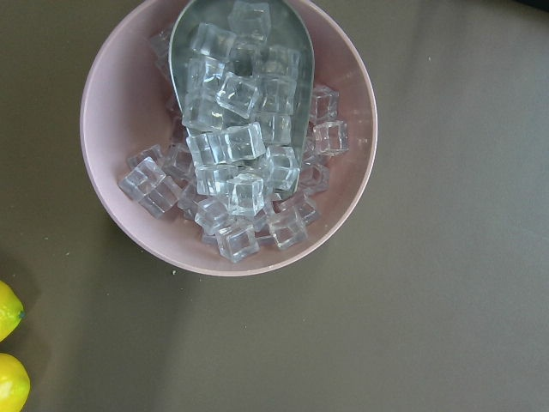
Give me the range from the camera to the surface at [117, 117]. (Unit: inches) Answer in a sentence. The z-distance from the camera to the surface at [117, 117] is 11.6 inches.
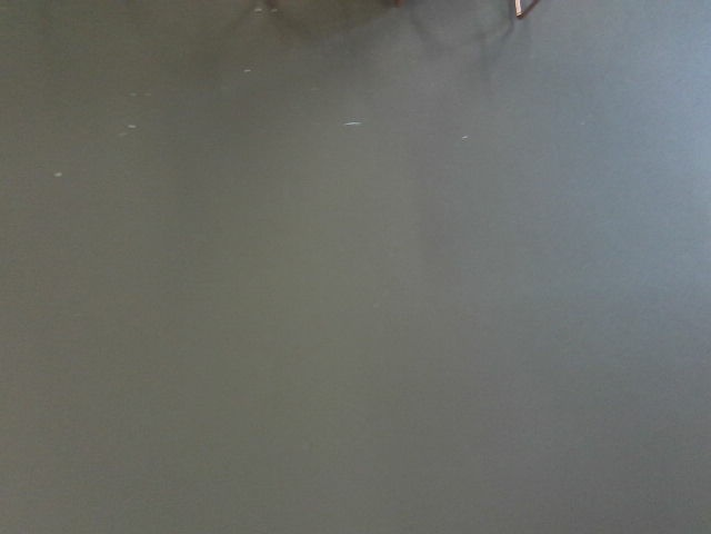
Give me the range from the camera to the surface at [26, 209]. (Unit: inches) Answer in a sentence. The z-distance from the camera to the surface at [26, 209] is 11.3 inches.
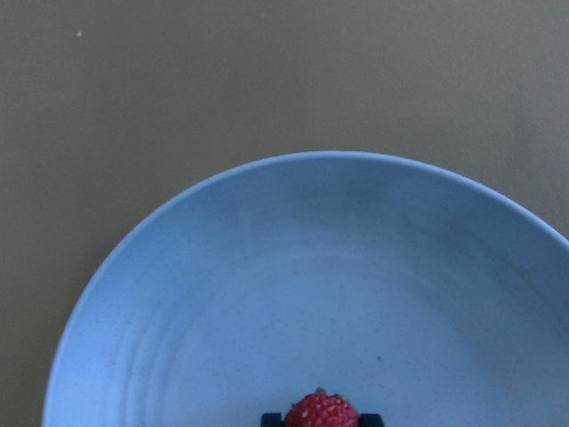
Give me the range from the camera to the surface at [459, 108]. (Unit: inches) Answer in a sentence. The z-distance from the camera to the surface at [459, 108] is 6.9 inches.
